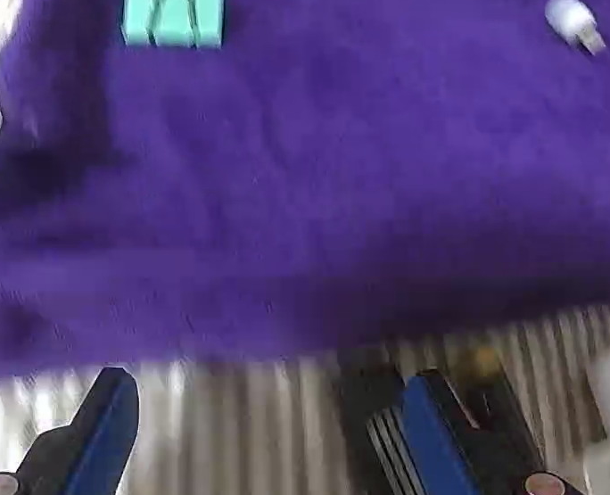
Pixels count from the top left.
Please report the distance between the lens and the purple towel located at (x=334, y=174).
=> Roughly 194 mm.
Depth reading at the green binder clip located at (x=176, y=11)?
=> Approximately 211 mm.
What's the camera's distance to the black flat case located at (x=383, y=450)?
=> Estimated at 143 mm.
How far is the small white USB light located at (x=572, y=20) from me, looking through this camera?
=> Approximately 255 mm.
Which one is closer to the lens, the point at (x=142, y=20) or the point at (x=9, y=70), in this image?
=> The nearer one is the point at (x=9, y=70).
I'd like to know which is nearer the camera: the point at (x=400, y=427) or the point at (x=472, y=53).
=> The point at (x=400, y=427), it seems.
